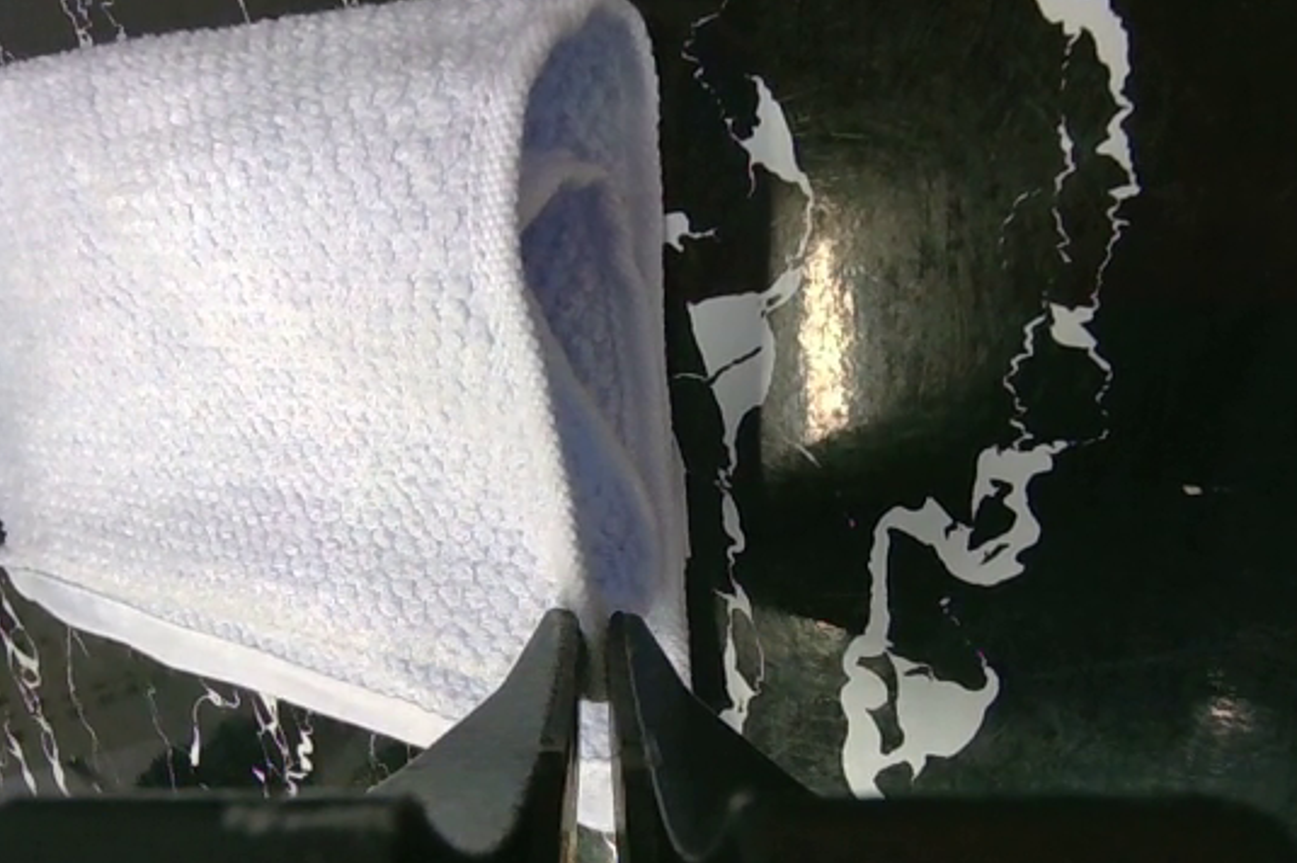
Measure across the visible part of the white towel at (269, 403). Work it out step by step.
Real span ~ 13.9 cm
Edges: (218, 32), (311, 707)
Span in the image = sqrt((311 - 218)**2 + (707 - 32)**2) = 681 px
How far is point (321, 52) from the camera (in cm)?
13.7
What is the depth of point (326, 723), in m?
0.24
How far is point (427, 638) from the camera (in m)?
0.17
